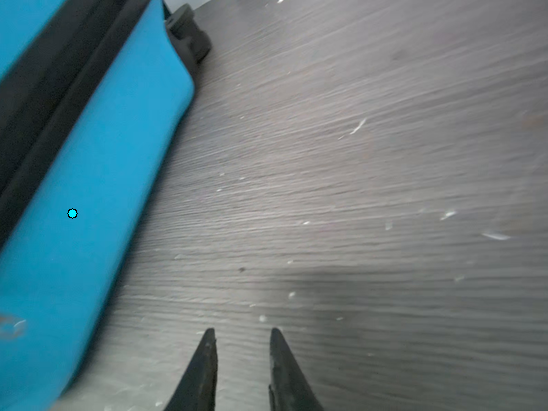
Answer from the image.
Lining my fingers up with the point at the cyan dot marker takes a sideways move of 11 centimeters to the left.
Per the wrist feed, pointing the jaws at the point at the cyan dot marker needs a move up.
